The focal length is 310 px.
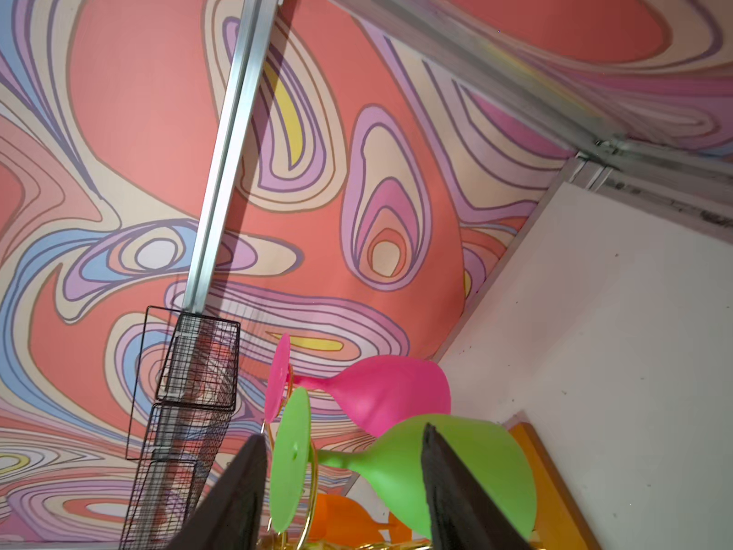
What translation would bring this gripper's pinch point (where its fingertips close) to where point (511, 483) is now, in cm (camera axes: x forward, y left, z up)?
(12.7, -10.8, -8.3)

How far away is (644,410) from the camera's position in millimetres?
331

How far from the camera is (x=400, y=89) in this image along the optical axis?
394 mm

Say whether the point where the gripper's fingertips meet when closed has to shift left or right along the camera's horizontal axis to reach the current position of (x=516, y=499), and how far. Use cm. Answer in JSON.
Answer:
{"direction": "right", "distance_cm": 11.1}

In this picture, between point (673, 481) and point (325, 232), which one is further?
point (325, 232)

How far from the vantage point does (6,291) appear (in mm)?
412

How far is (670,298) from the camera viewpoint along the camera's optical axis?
13.24 inches

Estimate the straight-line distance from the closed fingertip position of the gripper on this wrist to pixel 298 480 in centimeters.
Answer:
10.8

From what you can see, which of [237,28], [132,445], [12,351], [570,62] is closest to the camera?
[570,62]

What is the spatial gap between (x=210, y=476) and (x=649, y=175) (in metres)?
0.974

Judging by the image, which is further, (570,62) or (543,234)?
(543,234)

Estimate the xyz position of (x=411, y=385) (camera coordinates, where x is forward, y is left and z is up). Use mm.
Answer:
(302, -41, -99)

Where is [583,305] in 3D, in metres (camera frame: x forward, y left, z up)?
(0.404, -0.262, -0.034)

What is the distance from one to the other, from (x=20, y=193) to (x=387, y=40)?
493mm

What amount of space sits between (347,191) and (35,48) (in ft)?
1.215

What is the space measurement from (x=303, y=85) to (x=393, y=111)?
0.389 feet

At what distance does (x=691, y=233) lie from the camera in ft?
1.101

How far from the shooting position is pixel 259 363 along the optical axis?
579mm

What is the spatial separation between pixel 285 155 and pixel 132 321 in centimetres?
36.7

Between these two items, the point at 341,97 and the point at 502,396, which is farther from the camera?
the point at 502,396

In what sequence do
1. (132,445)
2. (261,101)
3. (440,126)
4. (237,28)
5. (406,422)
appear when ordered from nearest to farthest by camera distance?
(406,422) → (237,28) → (261,101) → (440,126) → (132,445)

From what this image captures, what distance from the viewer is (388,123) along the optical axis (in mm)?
411

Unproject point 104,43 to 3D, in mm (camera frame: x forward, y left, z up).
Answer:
(301, 279, 231)

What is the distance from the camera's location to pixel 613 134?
44.9cm

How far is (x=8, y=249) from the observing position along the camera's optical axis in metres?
0.384

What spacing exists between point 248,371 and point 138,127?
0.420 m

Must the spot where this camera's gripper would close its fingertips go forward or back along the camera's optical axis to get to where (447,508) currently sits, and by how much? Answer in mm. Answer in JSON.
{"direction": "back", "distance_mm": 18}
